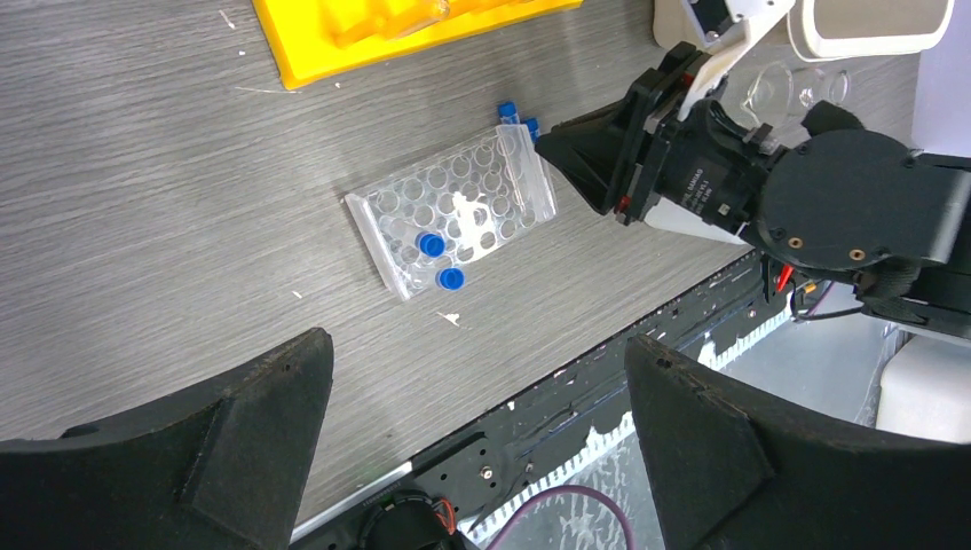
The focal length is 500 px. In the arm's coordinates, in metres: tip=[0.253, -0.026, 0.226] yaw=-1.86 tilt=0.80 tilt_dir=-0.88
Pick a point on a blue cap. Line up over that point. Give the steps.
Blue cap: at (450, 277)
Spot straight below the gripper: (323, 240)
Gap right in the picture ~ 0.055 m
Gap up in the picture ~ -0.016 m
Picture right, in the arm's axes = (cos(yaw), sin(yaw)) = (cos(-1.86), sin(-1.86)) = (-0.285, -0.958)
Picture up, in the arm's axes = (-sin(yaw), cos(yaw)) = (0.958, -0.285)
Move = gap right * picture right + gap up * picture up = 0.055 * (-0.285, -0.958) + (-0.016) * (0.958, -0.285) = (-0.031, -0.048) m
Goal = tip + move = (0.253, -0.026) + (-0.031, -0.048) = (0.222, -0.074) m
Length of the move = sqrt((-0.031)**2 + (-0.048)**2) = 0.057 m
Lined up before the move (within 0.02 m)? 0.057 >= 0.02, so no
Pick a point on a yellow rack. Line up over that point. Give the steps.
Yellow rack: at (329, 34)
Spot straight below the gripper: (323, 240)
Gap right in the picture ~ 0.008 m
Gap up in the picture ~ 0.124 m
Picture right, in the arm's axes = (cos(yaw), sin(yaw)) = (cos(-1.86), sin(-1.86)) = (-0.285, -0.958)
Picture up, in the arm's axes = (-sin(yaw), cos(yaw)) = (0.958, -0.285)
Move = gap right * picture right + gap up * picture up = 0.008 * (-0.285, -0.958) + 0.124 * (0.958, -0.285) = (0.117, -0.043) m
Goal = tip + move = (0.253, -0.026) + (0.117, -0.043) = (0.370, -0.069) m
Length of the move = sqrt(0.117**2 + (-0.043)**2) = 0.125 m
Lined up before the move (within 0.02 m)? 0.125 >= 0.02, so no
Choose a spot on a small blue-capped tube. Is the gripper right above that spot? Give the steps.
Small blue-capped tube: at (507, 109)
Spot straight below the gripper: (323, 240)
Gap right in the picture ~ 0.138 m
Gap up in the picture ~ 0.088 m
Picture right, in the arm's axes = (cos(yaw), sin(yaw)) = (cos(-1.86), sin(-1.86)) = (-0.285, -0.958)
Picture up, in the arm's axes = (-sin(yaw), cos(yaw)) = (0.958, -0.285)
Move = gap right * picture right + gap up * picture up = 0.138 * (-0.285, -0.958) + 0.088 * (0.958, -0.285) = (0.045, -0.157) m
Goal = tip + move = (0.253, -0.026) + (0.045, -0.157) = (0.298, -0.183) m
Length of the move = sqrt(0.045**2 + (-0.157)**2) = 0.163 m
Lined up (within 0.02 m)? 0.163 >= 0.02, so no
